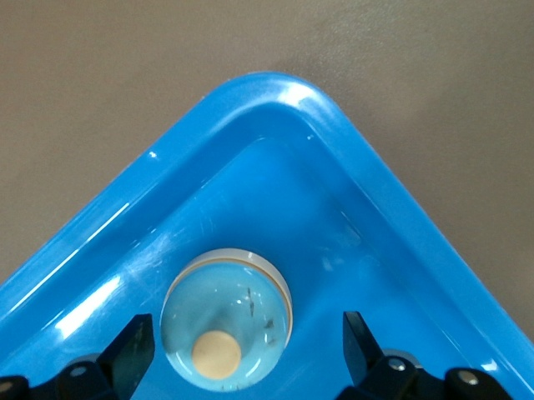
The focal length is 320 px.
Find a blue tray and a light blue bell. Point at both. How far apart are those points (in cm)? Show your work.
Blue tray: at (275, 108), depth ≈ 12.9 cm
Light blue bell: at (227, 315), depth ≈ 13.2 cm
Offset across the image ≈ 8.6 cm
Depth offset = 13.2 - 12.9 = 0.3 cm
Total distance = sqrt(offset across the image^2 + depth offset^2) = sqrt(8.6^2 + 0.3^2) = 8.6 cm
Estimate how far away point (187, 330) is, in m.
0.13
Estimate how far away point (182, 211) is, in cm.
16.3
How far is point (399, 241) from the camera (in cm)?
13.8
